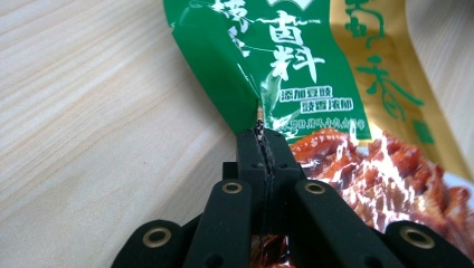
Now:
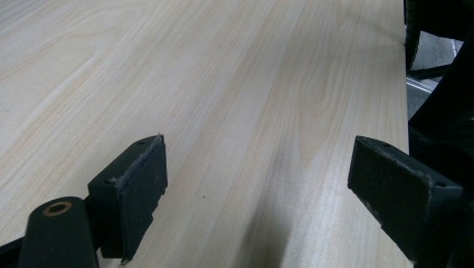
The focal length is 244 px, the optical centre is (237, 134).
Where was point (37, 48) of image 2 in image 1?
[177, 77]
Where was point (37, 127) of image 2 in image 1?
[175, 195]
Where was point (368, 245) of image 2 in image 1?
out of view
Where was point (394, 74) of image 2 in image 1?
out of view
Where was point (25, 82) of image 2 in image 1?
[164, 124]
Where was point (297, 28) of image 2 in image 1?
out of view
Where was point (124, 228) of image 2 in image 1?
on the gripper
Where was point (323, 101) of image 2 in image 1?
out of view
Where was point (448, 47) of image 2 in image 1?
out of view
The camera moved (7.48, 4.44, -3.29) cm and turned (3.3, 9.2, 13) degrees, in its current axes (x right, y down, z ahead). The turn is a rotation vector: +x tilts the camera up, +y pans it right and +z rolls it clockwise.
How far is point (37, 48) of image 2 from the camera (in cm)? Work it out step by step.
Same point in image 1: (177, 77)
Lens distortion: small
With the camera's turn undone = (177, 77) rotated by (-3.3, -9.2, -13) degrees = (124, 109)
Shift in x = 124 − 37 = 87 px
Pixels from centre = 124 − 237 = -113 px
Depth = (focal length × move right − pixels from centre × move ahead) / shift = (244 × 7.48 − (-113) × (-3.29)) / 87 = (1825.12 − 371.77) / 87 = 1453.35 / 87 = 16.7 cm
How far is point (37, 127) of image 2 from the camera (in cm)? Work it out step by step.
Same point in image 1: (175, 195)
Lens distortion: small
With the camera's turn undone = (175, 195) rotated by (-3.3, -9.2, -13) degrees = (148, 232)
Shift in x = 148 − 37 = 111 px
Pixels from centre = 148 − 237 = -89 px
Depth = (focal length × move right − pixels from centre × move ahead) / shift = (244 × 7.48 − (-89) × (-3.29)) / 111 = (1825.12 − 292.81) / 111 = 1532.31 / 111 = 13.8 cm
